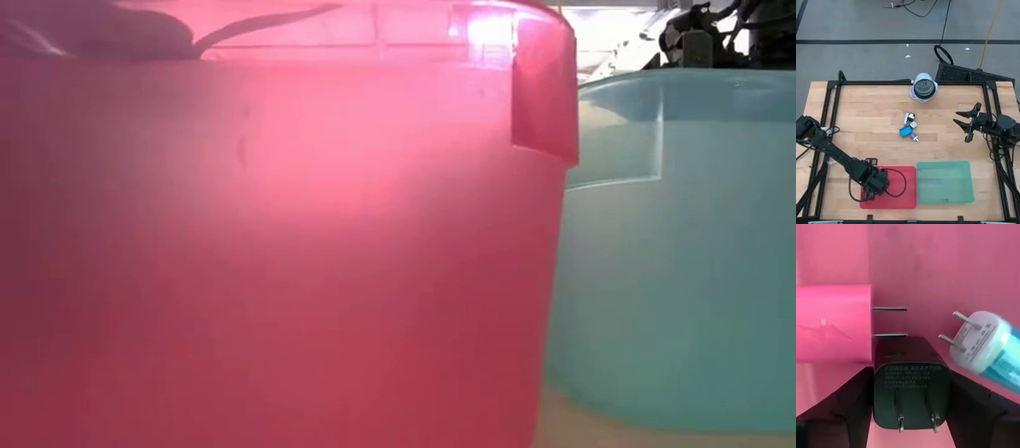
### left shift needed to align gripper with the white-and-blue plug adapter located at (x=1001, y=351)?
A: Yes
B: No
B

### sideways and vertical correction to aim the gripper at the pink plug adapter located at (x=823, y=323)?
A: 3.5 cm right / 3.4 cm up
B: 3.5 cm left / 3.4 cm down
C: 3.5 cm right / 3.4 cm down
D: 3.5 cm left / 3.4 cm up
D

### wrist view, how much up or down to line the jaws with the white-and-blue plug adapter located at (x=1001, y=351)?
2.0 cm up

